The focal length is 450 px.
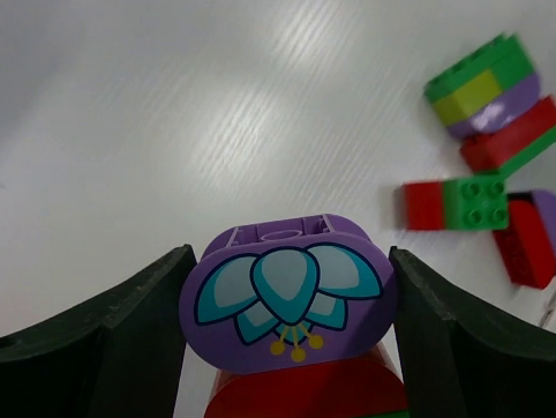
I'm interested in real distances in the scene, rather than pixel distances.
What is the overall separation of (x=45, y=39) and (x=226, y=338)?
23.9 centimetres

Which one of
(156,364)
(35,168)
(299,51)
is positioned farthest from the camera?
(299,51)

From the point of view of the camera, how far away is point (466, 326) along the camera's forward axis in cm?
8.0

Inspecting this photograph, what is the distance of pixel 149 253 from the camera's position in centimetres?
28.4

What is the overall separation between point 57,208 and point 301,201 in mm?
148

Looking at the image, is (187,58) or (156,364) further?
(187,58)

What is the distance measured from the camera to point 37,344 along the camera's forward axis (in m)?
0.077

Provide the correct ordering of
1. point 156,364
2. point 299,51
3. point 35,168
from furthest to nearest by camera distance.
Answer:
point 299,51, point 35,168, point 156,364

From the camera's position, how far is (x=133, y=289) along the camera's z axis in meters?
0.109

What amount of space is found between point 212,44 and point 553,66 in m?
0.251

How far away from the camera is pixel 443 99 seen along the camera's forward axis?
0.293 m

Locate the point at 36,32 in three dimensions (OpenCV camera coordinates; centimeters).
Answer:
(-14.4, -10.5, 27.8)

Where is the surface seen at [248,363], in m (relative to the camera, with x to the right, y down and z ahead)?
(-0.008, 0.044, 0.130)

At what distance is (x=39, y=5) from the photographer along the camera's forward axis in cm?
27.8

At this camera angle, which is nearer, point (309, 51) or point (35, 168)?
point (35, 168)

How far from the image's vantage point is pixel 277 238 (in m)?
0.140

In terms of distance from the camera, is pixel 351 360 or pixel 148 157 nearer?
pixel 351 360

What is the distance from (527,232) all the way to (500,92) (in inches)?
3.68

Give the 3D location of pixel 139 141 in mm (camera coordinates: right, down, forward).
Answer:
(-85, -42, 284)

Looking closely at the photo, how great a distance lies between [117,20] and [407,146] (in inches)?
8.02

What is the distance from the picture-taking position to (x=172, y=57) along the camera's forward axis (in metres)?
0.287

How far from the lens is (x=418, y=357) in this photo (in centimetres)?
10.8

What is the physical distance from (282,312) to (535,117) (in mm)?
251
